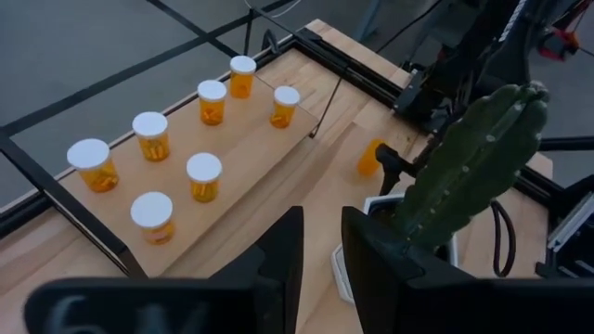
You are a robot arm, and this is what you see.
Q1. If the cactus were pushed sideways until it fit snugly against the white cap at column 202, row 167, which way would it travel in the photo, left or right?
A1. Left

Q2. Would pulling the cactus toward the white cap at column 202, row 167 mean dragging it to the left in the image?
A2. Yes

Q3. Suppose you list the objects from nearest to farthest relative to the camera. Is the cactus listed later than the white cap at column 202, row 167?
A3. No

